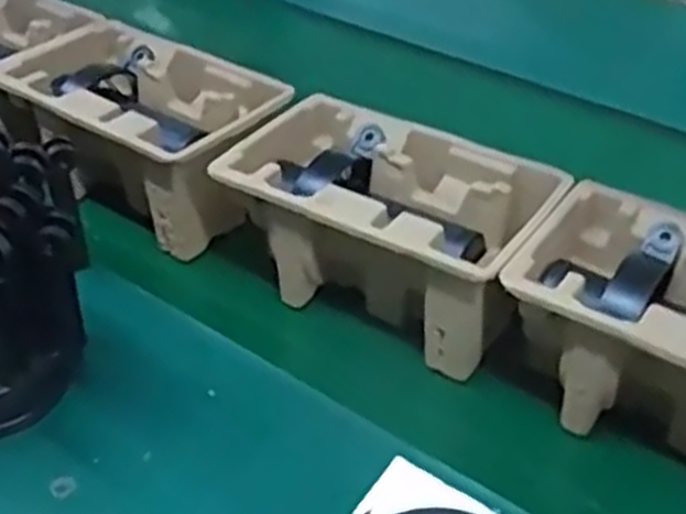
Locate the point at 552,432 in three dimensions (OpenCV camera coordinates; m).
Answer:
(0.140, 0.117, 0.592)

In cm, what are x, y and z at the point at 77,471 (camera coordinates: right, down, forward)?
(-16.3, 13.2, 53.8)

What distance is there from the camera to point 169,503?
52.4 centimetres

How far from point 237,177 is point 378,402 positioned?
7.49 inches

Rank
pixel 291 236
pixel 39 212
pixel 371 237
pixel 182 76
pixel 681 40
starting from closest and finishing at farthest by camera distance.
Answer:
pixel 39 212 < pixel 371 237 < pixel 291 236 < pixel 182 76 < pixel 681 40

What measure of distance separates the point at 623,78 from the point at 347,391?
0.784 meters

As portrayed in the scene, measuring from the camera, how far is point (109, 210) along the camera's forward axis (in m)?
0.759

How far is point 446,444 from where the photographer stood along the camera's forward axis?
0.614 metres

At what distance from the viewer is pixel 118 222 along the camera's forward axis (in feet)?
2.427

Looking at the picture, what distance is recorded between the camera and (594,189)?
2.004ft

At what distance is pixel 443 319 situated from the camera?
58.4cm

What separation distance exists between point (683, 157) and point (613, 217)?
2.317ft

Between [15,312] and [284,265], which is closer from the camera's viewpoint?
[15,312]

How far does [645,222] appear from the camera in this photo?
0.595 metres

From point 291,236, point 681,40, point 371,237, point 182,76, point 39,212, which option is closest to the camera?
point 39,212

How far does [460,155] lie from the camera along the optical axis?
680 mm

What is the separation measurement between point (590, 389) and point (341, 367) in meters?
0.186

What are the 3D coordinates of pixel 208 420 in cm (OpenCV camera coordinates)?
(-8.8, 10.7, 57.4)

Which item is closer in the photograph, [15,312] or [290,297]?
[15,312]

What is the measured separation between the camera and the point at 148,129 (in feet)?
2.215

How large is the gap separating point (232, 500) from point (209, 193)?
0.872 ft

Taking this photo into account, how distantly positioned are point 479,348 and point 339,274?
0.463 feet

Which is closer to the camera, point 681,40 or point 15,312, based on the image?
point 15,312
